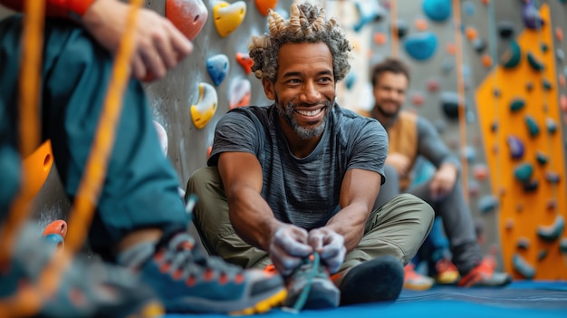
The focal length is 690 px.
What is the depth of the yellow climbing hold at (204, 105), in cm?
204.1
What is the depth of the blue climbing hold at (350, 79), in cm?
367.0
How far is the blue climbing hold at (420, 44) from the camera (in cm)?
393.9
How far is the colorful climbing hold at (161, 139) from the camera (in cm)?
174.1
